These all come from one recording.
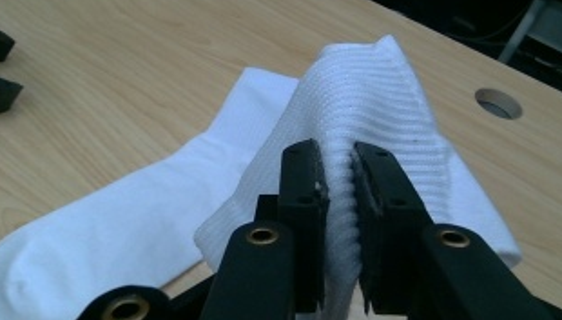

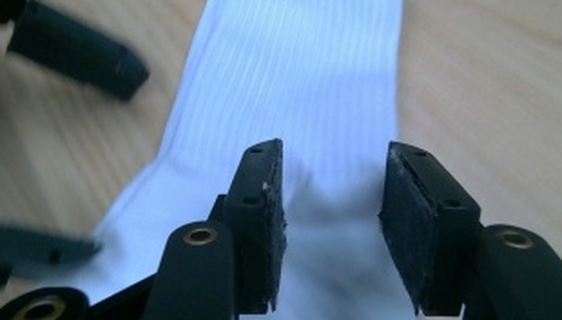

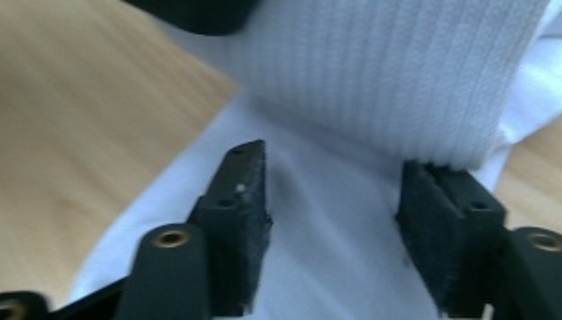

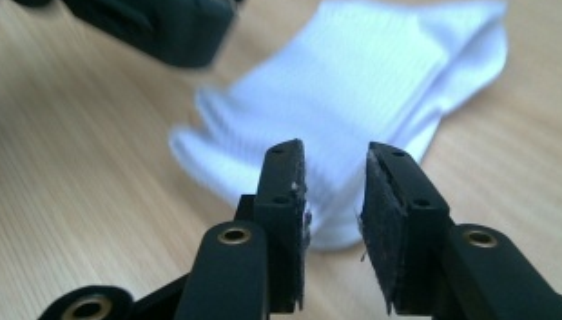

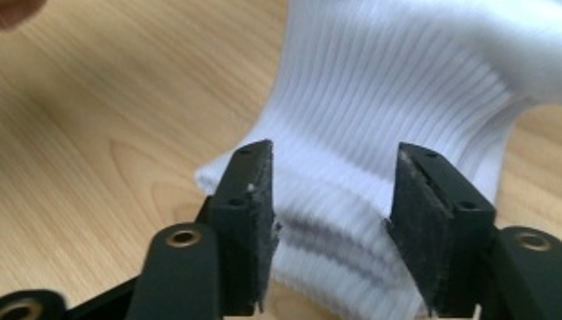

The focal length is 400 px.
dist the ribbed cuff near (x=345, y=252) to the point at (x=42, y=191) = 12.7cm.
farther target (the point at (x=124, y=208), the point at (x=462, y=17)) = The point at (x=124, y=208).
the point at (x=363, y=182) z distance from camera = 12.5cm.
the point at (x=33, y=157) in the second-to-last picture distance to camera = 19.8cm.
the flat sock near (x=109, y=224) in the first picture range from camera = 24.3cm.
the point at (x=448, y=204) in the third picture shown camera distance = 7.1cm.
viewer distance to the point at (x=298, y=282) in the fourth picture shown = 8.2cm.
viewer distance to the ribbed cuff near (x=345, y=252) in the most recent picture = 10.0cm.
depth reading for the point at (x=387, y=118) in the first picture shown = 10.7cm.
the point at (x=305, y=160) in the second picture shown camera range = 13.3cm.
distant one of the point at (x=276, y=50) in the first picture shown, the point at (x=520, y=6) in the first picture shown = The point at (x=520, y=6) in the first picture shown.
